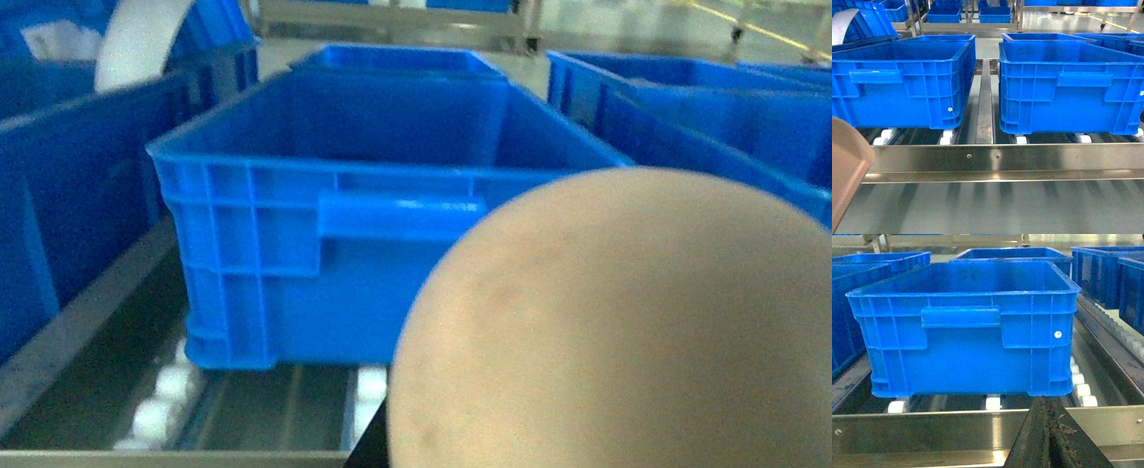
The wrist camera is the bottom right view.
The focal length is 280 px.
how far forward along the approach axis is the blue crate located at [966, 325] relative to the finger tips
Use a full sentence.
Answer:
Measured along the approach axis, the fingertips are short of the blue crate located at [966, 325] by 25.5 centimetres.
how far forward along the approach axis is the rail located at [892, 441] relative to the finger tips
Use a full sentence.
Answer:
Measured along the approach axis, the fingertips are short of the rail located at [892, 441] by 18.8 centimetres.
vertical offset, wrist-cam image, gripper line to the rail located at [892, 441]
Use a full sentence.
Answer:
The up/down offset of the rail located at [892, 441] from the tool axis, in the gripper frame, is 23.9 centimetres down.
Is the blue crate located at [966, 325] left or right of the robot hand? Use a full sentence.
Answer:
Measured against the claw, the blue crate located at [966, 325] lies left.
